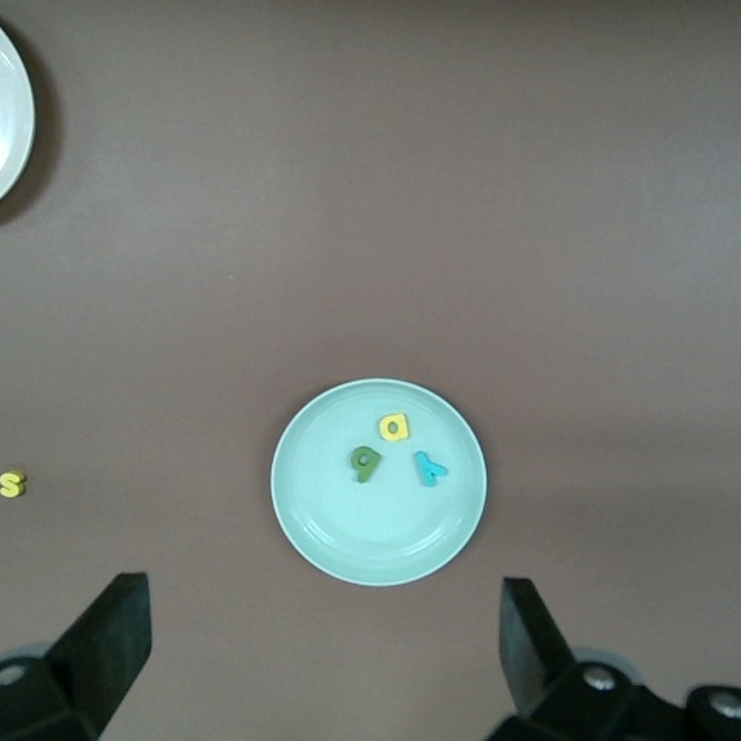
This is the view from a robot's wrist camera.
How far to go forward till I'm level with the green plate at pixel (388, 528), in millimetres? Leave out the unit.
400
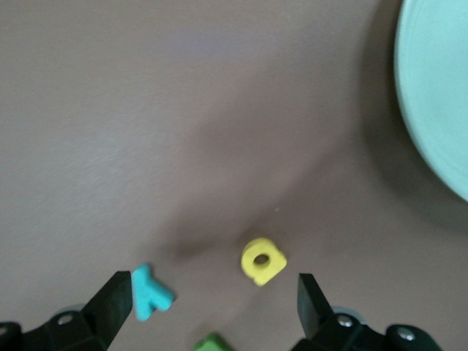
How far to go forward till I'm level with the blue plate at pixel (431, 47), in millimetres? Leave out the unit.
14
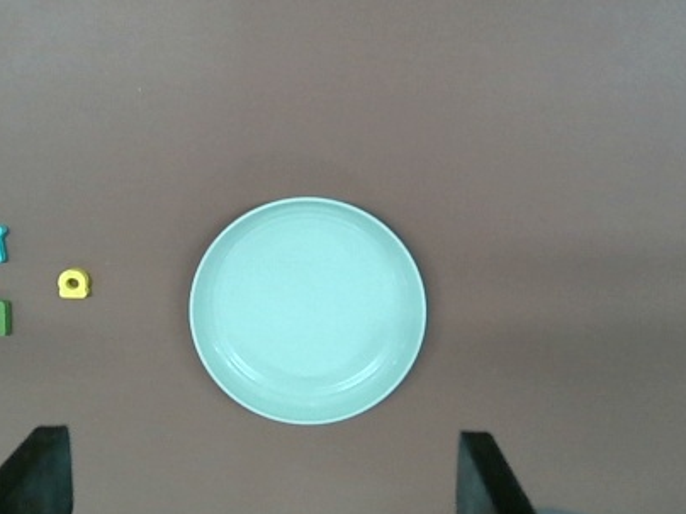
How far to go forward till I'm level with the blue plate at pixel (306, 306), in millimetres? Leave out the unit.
402
